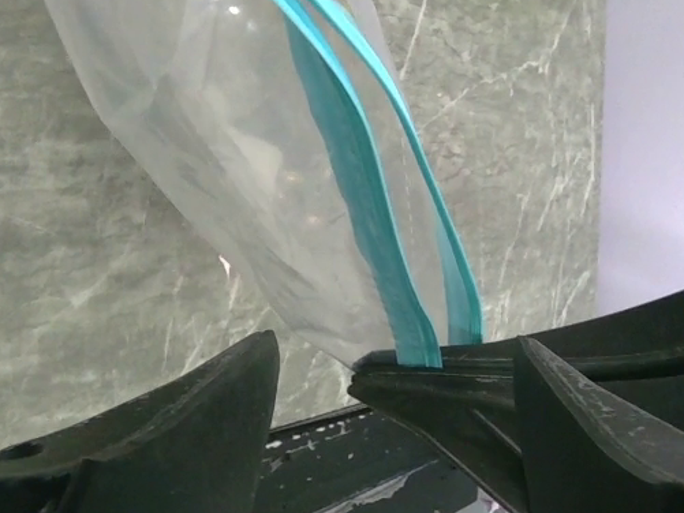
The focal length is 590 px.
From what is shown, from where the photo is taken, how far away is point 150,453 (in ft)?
0.271

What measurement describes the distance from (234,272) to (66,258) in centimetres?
9.4

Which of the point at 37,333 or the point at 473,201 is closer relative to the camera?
the point at 37,333

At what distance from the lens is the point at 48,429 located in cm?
29.6

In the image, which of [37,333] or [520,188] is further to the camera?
[520,188]

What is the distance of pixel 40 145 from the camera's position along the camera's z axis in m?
0.291

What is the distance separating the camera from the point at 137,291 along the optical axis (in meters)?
0.324

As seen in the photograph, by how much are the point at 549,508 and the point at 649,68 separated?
802mm

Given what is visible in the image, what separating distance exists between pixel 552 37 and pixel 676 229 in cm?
29.9

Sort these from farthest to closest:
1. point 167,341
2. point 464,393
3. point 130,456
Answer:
point 167,341
point 464,393
point 130,456

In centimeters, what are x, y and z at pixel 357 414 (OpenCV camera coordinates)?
(1.3, 12.0, 44.8)

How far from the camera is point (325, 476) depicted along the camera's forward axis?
422 mm

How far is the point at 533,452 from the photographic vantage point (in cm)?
11.7

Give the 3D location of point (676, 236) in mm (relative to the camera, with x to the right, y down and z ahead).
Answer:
(438, -27, 722)

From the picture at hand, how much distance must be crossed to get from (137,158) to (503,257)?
1.275 feet

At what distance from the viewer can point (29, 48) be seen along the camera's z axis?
0.941 ft

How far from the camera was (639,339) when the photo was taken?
160 mm

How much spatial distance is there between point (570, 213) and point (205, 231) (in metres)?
0.513

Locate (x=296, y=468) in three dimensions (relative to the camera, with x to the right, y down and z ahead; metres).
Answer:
(-0.029, 0.144, 0.402)

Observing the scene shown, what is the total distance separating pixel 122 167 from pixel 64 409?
123 mm

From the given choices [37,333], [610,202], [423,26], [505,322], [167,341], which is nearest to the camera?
[37,333]

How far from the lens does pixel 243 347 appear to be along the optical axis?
13.1 centimetres

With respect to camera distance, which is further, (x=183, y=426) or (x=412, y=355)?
(x=412, y=355)
